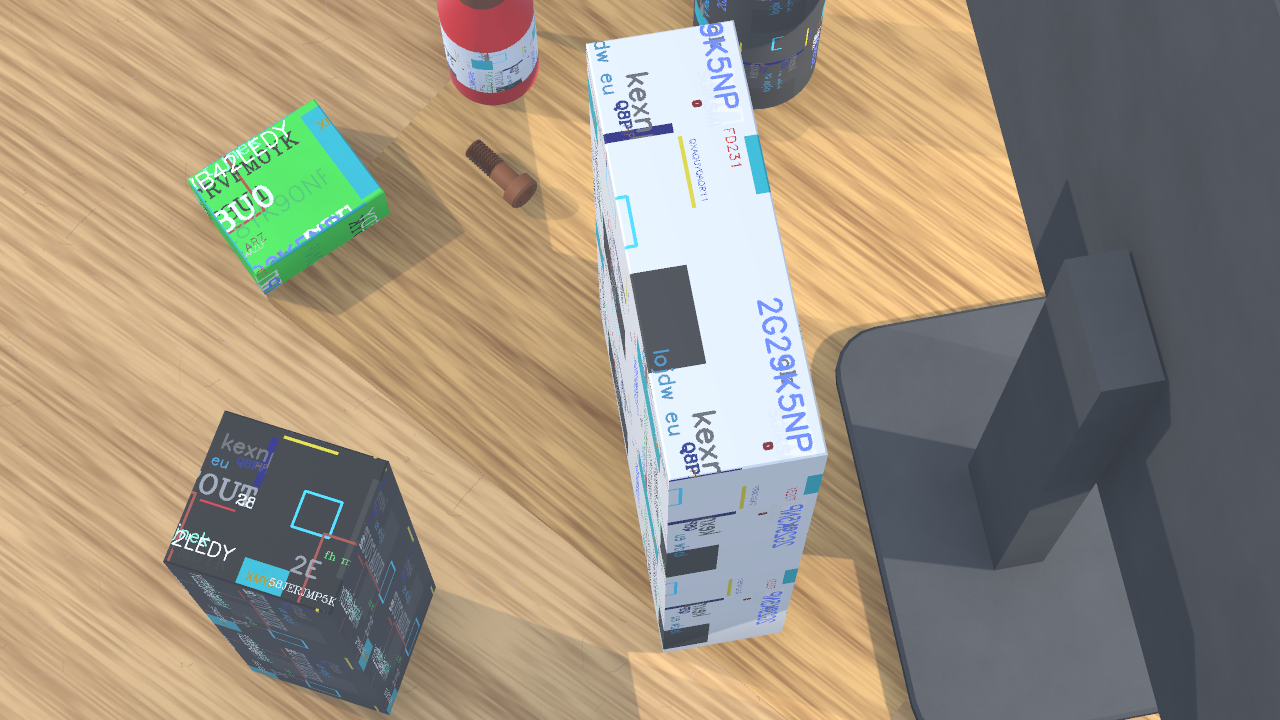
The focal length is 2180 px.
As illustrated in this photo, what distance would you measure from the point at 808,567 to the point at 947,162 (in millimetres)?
236

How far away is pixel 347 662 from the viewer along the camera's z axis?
3.139ft

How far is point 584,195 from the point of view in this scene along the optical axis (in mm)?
1157

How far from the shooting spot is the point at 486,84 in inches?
45.37

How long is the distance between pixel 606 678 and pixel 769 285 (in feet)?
1.031

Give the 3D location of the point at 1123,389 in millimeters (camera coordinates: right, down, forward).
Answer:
(183, 11, 825)

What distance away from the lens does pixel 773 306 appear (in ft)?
2.691

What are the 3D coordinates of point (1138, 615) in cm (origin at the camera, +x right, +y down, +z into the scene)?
(21.2, 10.9, 92.7)

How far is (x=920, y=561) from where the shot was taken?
3.538 ft

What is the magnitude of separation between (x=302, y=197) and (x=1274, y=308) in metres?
0.573

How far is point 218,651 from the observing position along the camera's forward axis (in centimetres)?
107.4

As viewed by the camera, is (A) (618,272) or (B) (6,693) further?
(B) (6,693)

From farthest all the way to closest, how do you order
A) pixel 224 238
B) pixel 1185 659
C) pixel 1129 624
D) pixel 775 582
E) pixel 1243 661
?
pixel 224 238
pixel 1129 624
pixel 775 582
pixel 1185 659
pixel 1243 661

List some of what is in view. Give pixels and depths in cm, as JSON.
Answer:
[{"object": "box", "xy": [701, 334], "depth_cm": 81.7}]

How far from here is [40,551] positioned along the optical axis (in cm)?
109.2

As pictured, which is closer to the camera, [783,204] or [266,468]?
[266,468]

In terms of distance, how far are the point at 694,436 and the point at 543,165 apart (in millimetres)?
390

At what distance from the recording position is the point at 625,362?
0.966 meters
